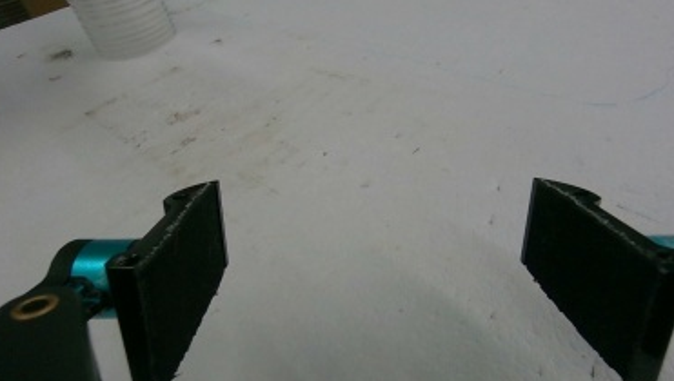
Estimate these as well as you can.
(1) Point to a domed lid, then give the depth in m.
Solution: I can't see the domed lid here.
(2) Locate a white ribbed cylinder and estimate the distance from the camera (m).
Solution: (120, 9), 0.303 m
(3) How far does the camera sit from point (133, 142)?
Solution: 0.230 m.
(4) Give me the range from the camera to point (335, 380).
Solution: 0.119 m.
